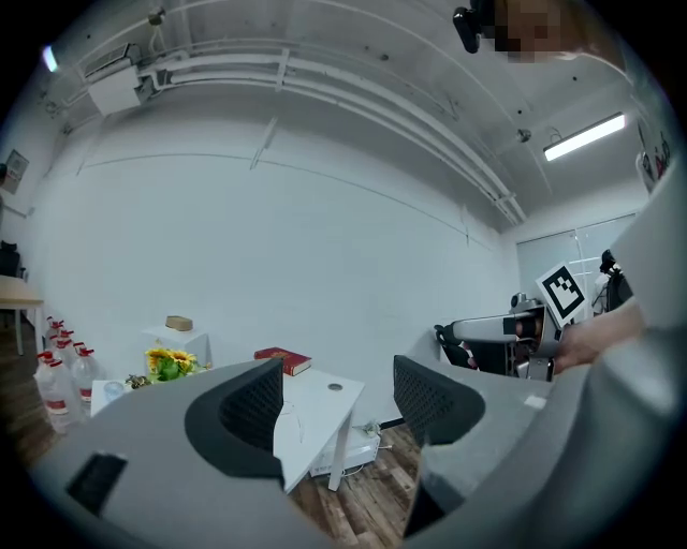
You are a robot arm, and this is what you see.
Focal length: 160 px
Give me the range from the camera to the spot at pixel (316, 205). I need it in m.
Somewhere near 1.208 metres.
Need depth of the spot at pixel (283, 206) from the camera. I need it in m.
That's 1.122 metres.
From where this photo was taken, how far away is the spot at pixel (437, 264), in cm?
The spot at pixel (437, 264) sits about 158.7 centimetres away.
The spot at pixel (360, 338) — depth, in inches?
Around 47.3 inches.
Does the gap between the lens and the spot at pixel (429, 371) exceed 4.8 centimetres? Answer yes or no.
Yes.
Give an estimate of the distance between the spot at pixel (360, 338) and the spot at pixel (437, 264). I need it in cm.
My estimate is 112.9 centimetres.
